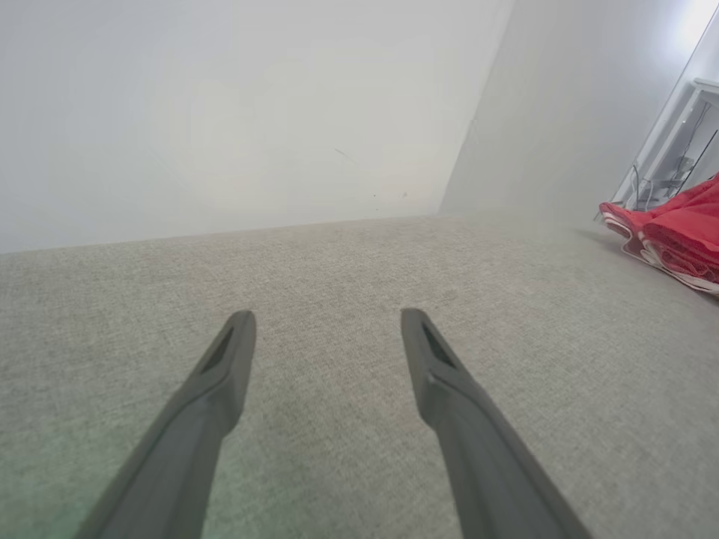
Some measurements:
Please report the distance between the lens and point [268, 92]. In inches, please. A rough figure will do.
15
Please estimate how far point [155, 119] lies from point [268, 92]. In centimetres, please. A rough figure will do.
12
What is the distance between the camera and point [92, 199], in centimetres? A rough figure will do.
33
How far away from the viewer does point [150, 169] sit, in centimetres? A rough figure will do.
34
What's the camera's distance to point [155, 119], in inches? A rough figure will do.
13
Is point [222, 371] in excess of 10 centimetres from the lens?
no
